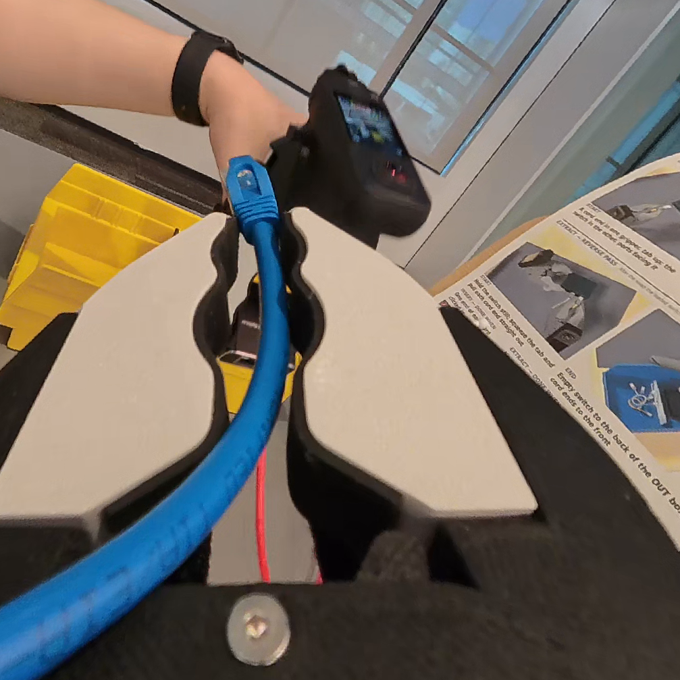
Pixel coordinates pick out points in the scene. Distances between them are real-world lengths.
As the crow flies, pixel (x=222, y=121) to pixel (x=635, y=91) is 3792 mm.
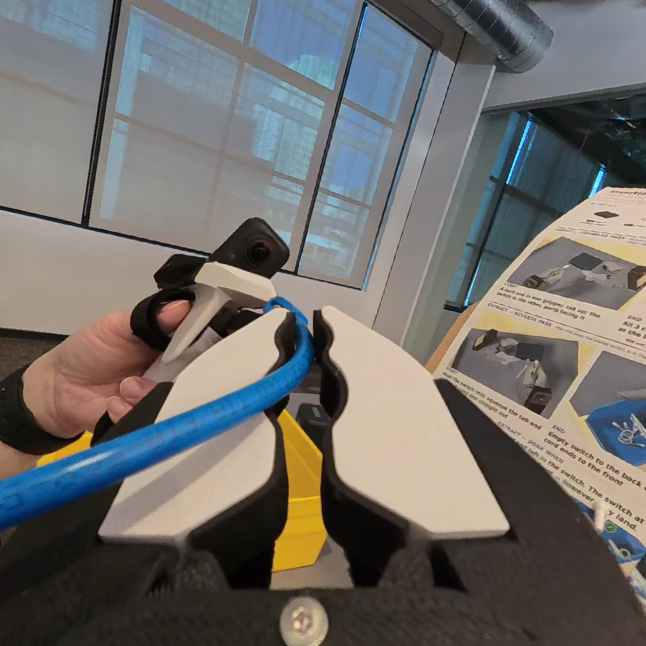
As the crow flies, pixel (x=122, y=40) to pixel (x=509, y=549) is 3123 mm.
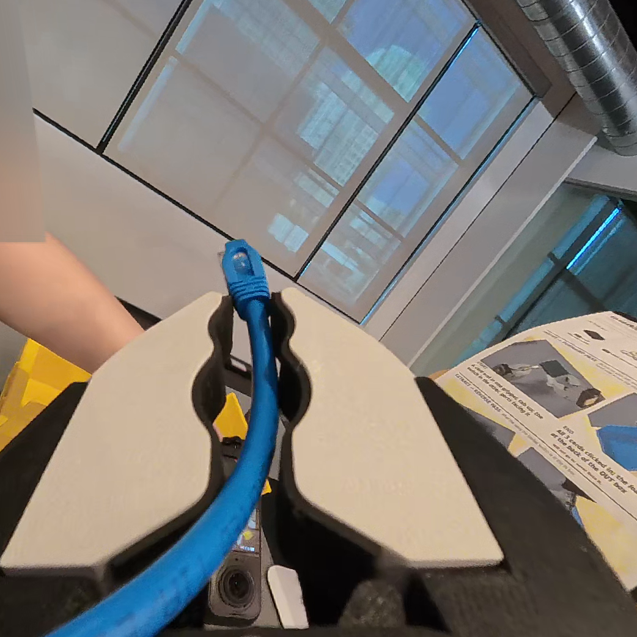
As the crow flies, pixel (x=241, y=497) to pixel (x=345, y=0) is 3460 mm.
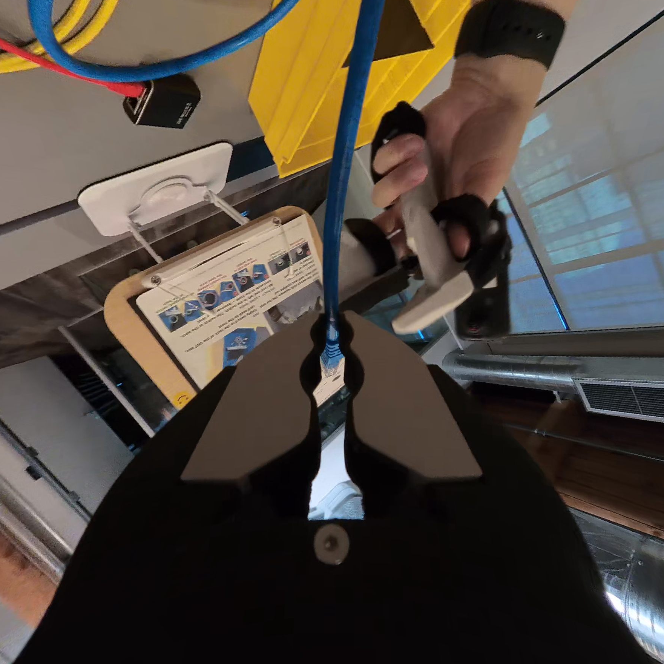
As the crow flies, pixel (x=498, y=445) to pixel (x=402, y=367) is 34 mm.
